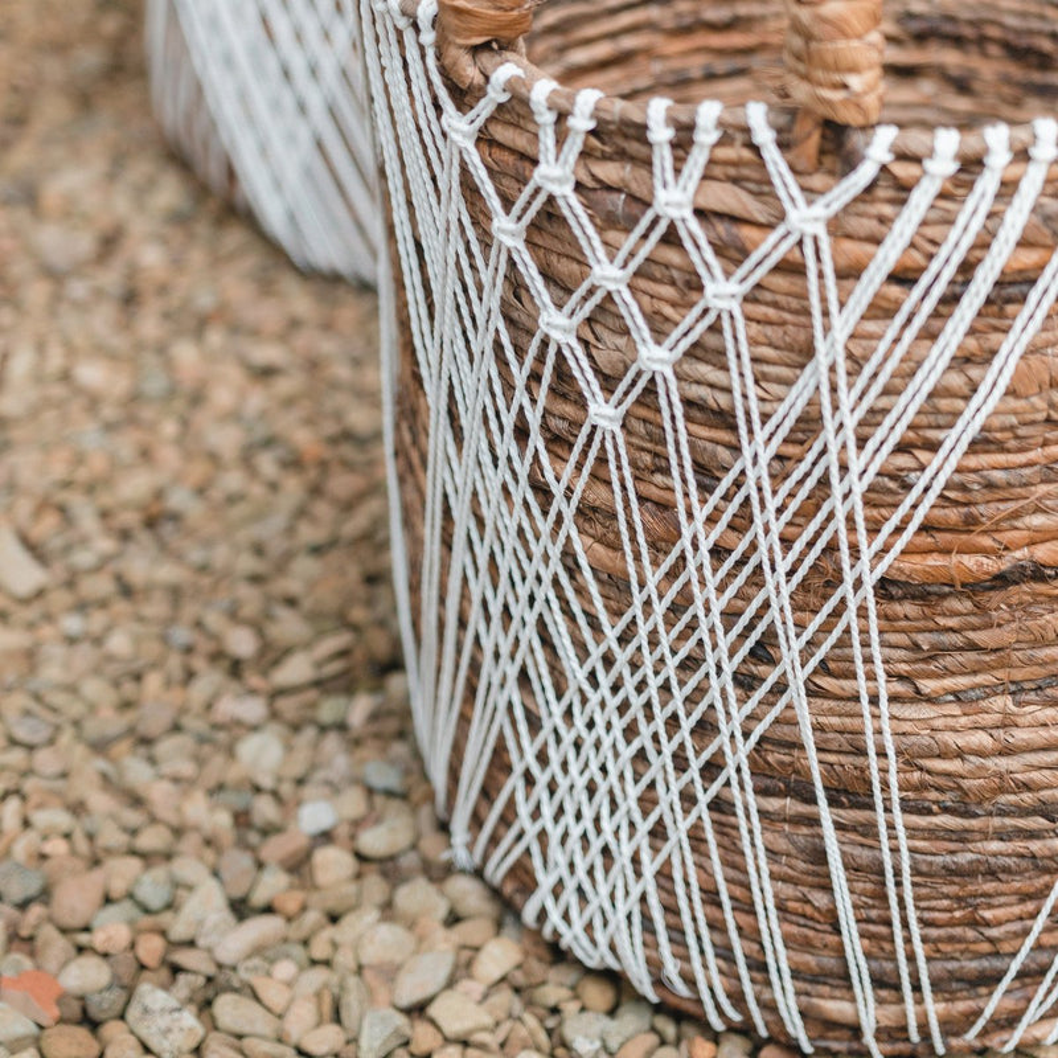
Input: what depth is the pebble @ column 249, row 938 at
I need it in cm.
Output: 65.5 cm
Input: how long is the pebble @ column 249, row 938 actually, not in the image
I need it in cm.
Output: 2.3 cm
